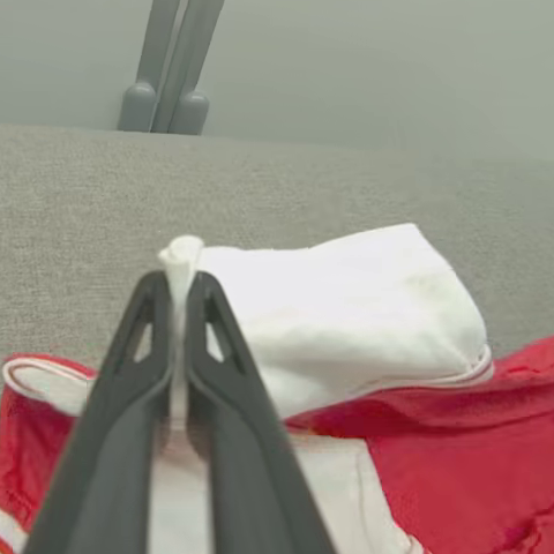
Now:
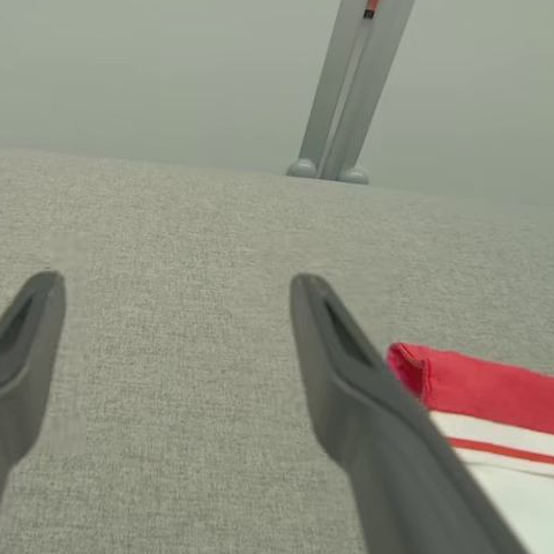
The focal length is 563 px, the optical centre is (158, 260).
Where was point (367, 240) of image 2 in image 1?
[214, 231]
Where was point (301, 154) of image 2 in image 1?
[139, 74]
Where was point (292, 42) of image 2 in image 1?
out of view
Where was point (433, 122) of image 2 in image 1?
[272, 40]
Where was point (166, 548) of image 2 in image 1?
out of view
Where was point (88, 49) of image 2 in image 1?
out of view
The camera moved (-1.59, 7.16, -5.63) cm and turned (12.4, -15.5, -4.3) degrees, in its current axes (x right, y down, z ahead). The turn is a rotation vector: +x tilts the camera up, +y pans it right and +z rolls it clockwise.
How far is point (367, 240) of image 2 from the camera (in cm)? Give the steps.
Same point in image 1: (214, 231)
Lens distortion: small
Without the rotation = (214, 231) rotated by (-12.4, 15.5, 4.3) degrees = (376, 367)
Parallax in y = 367 − 240 = 127 px
Pixels from centre = 367 − 260 = 107 px
Depth = (focal length × move down − pixels from centre × move ahead) / parallax = (563 × 7.16 − 107 × (-5.63)) / 127 = (4031.08 − (-602.41)) / 127 = 4633.49 / 127 = 36.5 cm
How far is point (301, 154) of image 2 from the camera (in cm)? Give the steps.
Same point in image 1: (139, 74)
Lens distortion: small
Without the rotation = (139, 74) rotated by (-12.4, 15.5, 4.3) degrees = (301, 204)
Parallax in y = 204 − 154 = 50 px
Pixels from centre = 204 − 260 = -56 px
Depth = (focal length × move down − pixels from centre × move ahead) / parallax = (563 × 7.16 − (-56) × (-5.63)) / 50 = (4031.08 − 315.28) / 50 = 3715.8 / 50 = 74.3 cm
